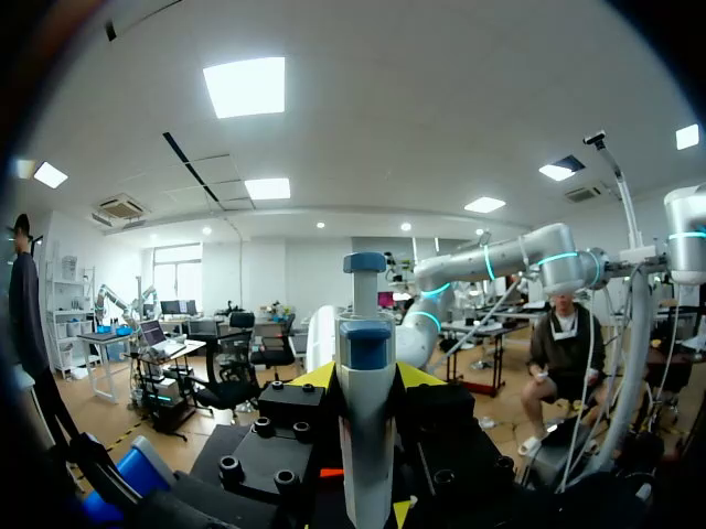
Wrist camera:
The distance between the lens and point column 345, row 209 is 3.89 meters.
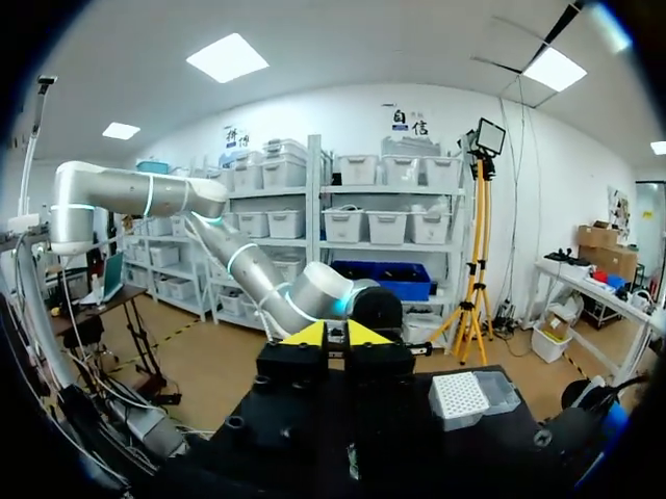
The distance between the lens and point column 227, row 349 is 1.62 meters.
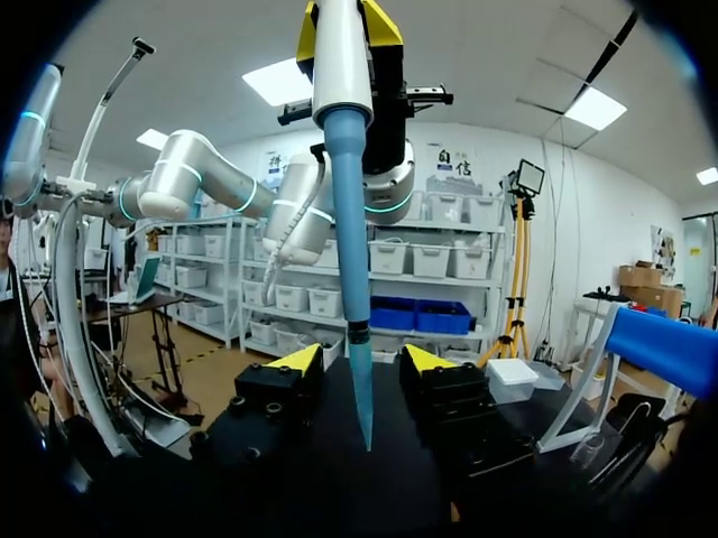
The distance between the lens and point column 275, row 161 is 2.64 meters.
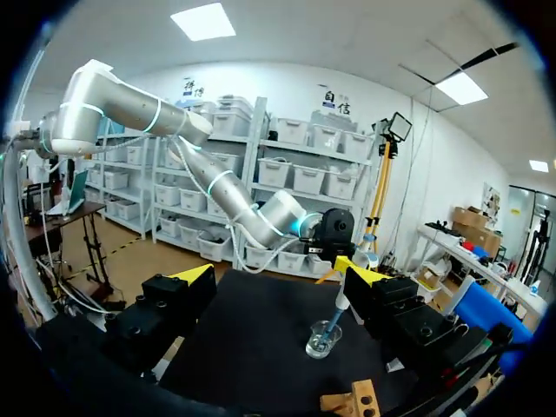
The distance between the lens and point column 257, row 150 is 1.69 meters.
